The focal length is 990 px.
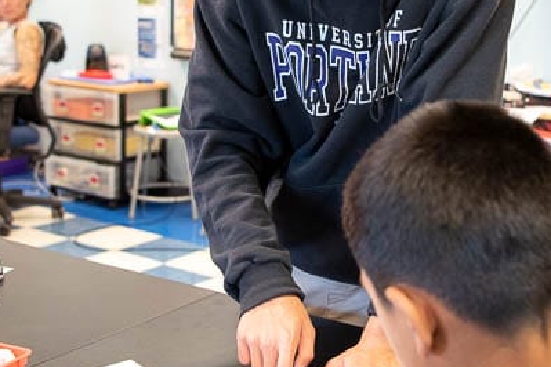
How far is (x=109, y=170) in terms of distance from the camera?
5083 mm

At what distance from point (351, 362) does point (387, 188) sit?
1.50ft

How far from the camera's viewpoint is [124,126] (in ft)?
16.8

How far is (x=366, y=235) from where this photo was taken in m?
0.88

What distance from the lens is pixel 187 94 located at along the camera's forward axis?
1527 mm

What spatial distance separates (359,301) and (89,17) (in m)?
4.48

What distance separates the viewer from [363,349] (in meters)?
1.28

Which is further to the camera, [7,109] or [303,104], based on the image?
[7,109]

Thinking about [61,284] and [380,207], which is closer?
[380,207]

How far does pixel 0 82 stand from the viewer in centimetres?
473

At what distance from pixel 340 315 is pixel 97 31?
4402mm

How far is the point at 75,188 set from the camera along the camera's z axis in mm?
5242

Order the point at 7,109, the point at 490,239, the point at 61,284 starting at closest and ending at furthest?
the point at 490,239, the point at 61,284, the point at 7,109

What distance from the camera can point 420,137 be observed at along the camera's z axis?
33.7 inches

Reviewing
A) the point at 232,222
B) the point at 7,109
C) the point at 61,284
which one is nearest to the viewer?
the point at 232,222

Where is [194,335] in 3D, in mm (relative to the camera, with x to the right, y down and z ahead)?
(-116, 217, 1425)

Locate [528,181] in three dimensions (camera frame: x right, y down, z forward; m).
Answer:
(0.21, 0.00, 0.83)

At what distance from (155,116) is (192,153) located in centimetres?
340

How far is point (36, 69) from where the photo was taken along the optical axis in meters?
4.79

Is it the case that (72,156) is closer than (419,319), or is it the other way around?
(419,319)

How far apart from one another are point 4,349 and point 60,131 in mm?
4272

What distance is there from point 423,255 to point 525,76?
328 centimetres

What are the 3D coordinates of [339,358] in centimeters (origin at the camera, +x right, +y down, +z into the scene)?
(8, 22, 128)
